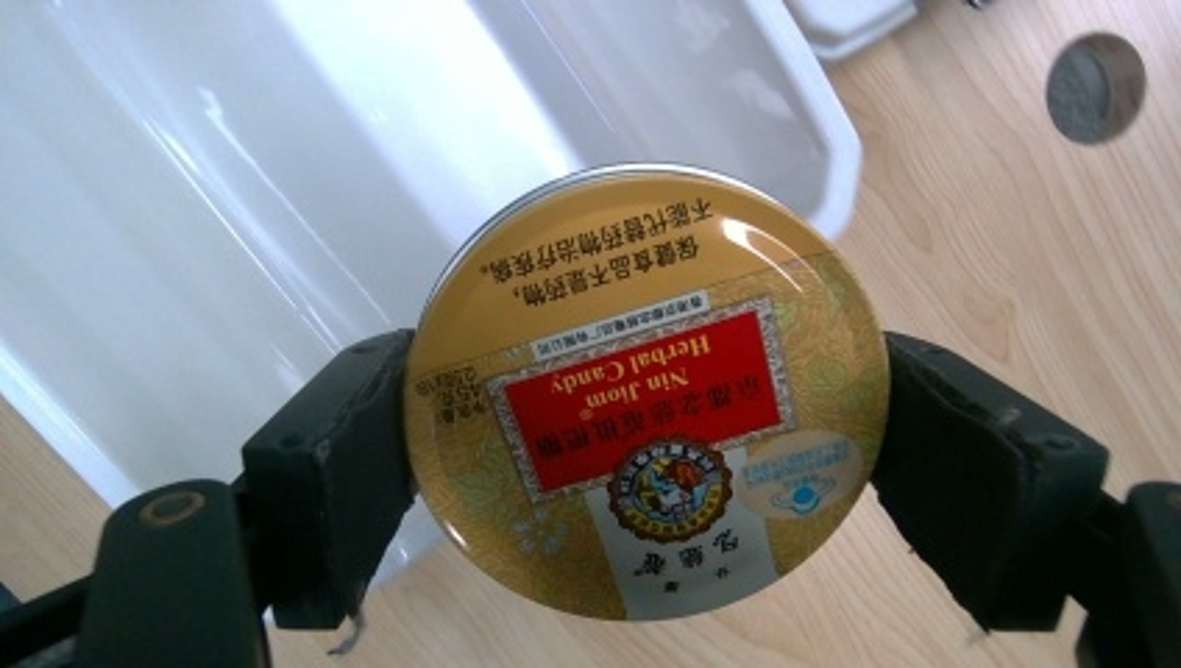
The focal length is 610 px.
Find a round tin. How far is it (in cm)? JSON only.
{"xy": [650, 374], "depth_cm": 7.3}
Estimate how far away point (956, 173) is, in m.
0.27
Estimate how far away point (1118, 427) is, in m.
0.29
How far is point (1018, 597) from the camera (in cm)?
6.5
